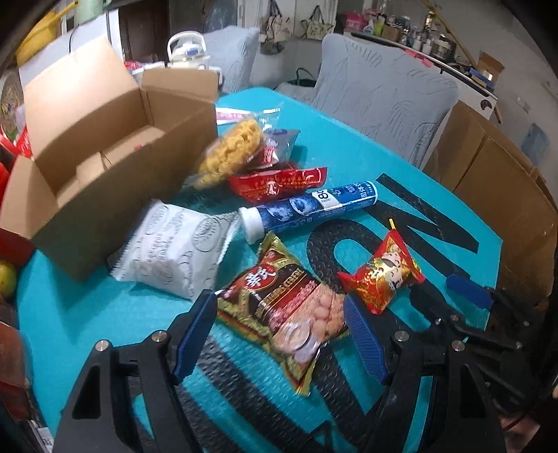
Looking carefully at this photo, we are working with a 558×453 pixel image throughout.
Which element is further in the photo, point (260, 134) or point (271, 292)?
point (260, 134)

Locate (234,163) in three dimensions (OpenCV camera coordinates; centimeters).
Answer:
(-3.7, -6.1, 17.2)

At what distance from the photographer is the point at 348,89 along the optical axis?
0.505 metres

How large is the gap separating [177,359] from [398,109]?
2.169 ft

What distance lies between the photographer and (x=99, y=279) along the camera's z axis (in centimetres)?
15.8

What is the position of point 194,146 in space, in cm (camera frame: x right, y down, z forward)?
(-8.8, -9.5, 20.2)

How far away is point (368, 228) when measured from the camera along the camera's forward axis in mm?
212

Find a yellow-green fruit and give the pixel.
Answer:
[7, 279]

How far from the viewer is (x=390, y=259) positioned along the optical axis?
152mm

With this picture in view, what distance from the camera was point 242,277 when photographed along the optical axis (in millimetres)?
141

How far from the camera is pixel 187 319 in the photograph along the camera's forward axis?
85 mm

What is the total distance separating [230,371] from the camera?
130 millimetres

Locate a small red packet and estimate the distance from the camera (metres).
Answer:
[382,275], 0.147 metres

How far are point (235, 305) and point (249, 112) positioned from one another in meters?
0.338

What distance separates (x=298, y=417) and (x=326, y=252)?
0.144 m

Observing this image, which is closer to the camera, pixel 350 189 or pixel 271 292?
pixel 271 292

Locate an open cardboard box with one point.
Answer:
[105, 157]

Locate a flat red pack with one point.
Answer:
(279,181)

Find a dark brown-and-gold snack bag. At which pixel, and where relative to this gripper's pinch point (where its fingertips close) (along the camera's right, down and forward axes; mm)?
(279, 303), offset (1, 8, -2)

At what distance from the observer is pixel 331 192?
19.8 cm

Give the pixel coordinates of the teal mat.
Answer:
[349,146]

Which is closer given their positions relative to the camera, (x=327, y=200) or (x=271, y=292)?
(x=271, y=292)

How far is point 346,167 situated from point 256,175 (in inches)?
5.88
